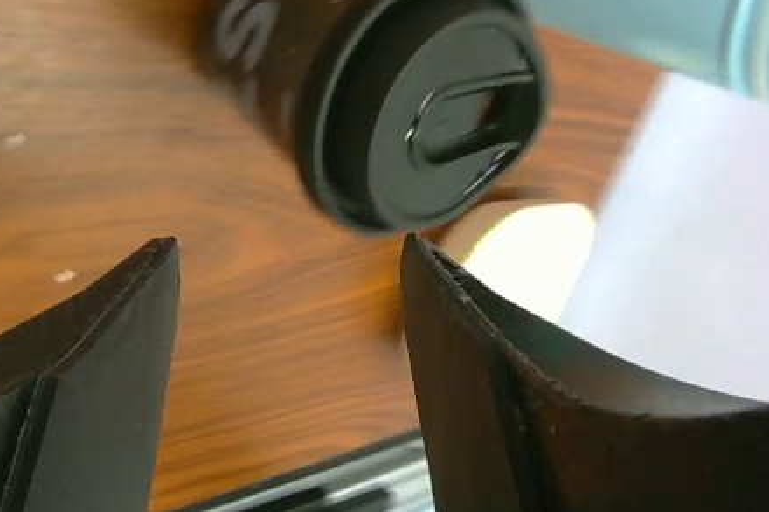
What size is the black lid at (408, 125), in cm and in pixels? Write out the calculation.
True span ≈ 7.4 cm
Edge pixels: (338, 196), (520, 15)
Apparent span = √((520 - 338)² + (196 - 15)²) = 257 px
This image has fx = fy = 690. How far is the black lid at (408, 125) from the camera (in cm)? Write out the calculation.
Distance from the camera = focal length · true span / apparent span = 690 · 7.4 / 257 = 19.9 cm
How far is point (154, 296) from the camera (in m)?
0.12
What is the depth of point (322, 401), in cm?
43.1
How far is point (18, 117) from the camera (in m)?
0.23
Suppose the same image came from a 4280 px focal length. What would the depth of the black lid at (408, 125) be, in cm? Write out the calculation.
Distance from the camera = focal length · true span / apparent span = 4280 · 7.4 / 257 = 123.2 cm
